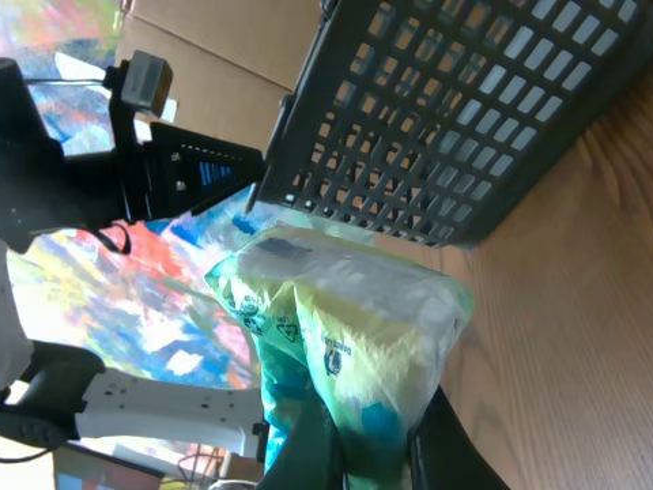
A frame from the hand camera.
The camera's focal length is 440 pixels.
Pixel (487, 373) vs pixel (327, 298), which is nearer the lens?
pixel (327, 298)
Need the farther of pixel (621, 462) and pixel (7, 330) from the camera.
pixel (7, 330)
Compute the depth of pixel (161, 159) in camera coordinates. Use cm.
32.8
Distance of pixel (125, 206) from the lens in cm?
36.0
